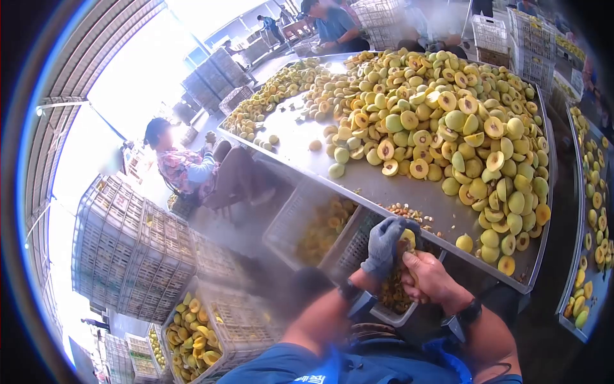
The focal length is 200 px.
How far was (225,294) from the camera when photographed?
0.68m

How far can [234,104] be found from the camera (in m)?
2.00

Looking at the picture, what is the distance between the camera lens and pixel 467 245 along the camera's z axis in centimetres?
40.0

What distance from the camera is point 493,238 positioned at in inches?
14.72

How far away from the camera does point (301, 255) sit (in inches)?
40.26

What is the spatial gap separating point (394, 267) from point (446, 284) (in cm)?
11.8

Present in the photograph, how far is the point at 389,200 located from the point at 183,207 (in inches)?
101.26

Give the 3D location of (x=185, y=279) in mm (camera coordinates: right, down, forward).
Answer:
(-581, 351, 619)

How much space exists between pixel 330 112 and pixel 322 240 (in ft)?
2.08

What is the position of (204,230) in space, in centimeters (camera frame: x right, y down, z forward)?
(-137.9, 39.6, 194.6)

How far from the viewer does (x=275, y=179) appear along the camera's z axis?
4.786 ft

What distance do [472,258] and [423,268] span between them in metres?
0.19

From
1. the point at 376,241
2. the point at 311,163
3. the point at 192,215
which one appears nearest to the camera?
the point at 376,241

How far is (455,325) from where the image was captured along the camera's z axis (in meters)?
0.23

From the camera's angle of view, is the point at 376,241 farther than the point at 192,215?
No

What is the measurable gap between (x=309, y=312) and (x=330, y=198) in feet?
2.28

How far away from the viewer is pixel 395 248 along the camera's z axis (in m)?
0.36

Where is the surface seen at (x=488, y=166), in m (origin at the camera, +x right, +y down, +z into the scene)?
(0.432, -0.077, 0.377)

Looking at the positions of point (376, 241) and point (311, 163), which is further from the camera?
point (311, 163)

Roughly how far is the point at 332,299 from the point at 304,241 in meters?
0.68

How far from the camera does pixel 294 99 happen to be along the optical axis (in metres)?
1.26

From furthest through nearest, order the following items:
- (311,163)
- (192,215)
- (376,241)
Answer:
1. (192,215)
2. (311,163)
3. (376,241)
